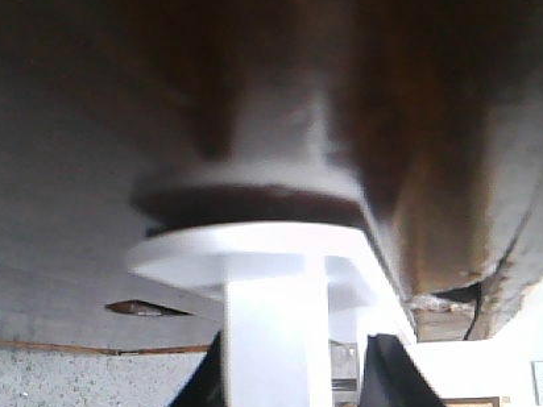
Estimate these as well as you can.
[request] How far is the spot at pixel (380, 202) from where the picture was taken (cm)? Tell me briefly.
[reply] The spot at pixel (380, 202) has a depth from the camera of 8.3 cm.
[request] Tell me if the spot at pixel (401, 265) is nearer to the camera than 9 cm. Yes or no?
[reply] no
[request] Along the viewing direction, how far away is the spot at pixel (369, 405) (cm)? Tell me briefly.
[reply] Measured from the camera, the spot at pixel (369, 405) is 10.8 cm away.
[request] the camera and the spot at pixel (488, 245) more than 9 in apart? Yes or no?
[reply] no
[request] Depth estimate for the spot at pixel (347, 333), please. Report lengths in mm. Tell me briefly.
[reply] The spot at pixel (347, 333) is at a depth of 138 mm.
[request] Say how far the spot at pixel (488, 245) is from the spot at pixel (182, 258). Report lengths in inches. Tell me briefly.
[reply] From the spot at pixel (488, 245) to the spot at pixel (182, 258) it is 2.1 in.
